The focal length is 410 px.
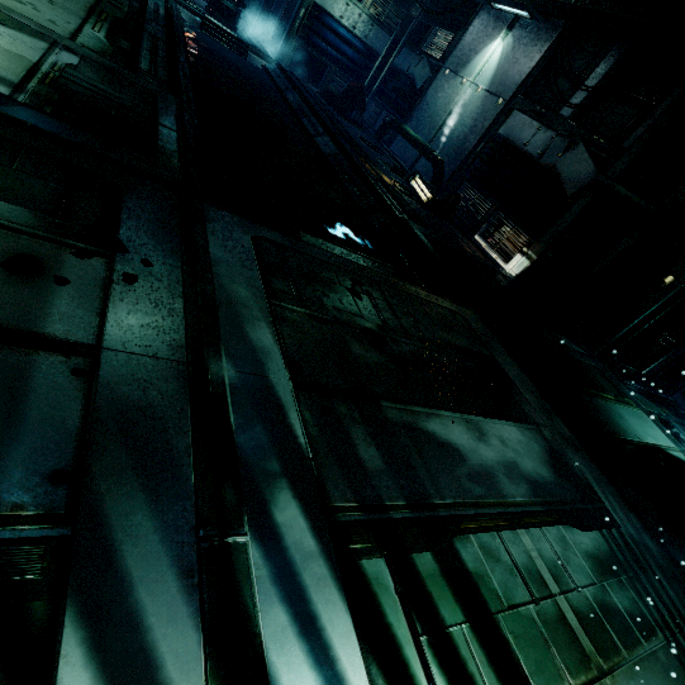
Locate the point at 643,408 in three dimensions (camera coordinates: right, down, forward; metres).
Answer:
(4.70, 1.02, 6.45)

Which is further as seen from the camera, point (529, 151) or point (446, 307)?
point (529, 151)

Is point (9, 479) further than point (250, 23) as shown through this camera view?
No

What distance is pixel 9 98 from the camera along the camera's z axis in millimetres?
2598

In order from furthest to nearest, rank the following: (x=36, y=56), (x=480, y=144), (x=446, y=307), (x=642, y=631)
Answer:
(x=480, y=144) → (x=446, y=307) → (x=36, y=56) → (x=642, y=631)

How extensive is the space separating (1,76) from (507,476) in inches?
172

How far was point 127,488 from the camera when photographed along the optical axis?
1333 mm

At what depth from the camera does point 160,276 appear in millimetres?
2186

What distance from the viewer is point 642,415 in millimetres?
6004

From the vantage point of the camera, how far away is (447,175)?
1097 cm

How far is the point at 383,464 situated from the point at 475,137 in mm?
10704

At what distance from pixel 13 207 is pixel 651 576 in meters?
4.46

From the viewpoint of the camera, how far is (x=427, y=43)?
42.8 feet

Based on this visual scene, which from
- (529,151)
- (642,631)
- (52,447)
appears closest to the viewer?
(52,447)

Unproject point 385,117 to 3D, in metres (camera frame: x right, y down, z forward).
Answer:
(1.50, -7.94, 14.23)

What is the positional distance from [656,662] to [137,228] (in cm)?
377

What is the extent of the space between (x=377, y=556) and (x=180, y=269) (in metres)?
1.83

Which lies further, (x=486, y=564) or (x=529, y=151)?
(x=529, y=151)

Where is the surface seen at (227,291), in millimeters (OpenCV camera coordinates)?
(-701, -309, 2436)

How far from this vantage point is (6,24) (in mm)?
3371

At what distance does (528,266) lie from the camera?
8308 mm

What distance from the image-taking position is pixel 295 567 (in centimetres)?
147

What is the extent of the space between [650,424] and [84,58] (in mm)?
8156
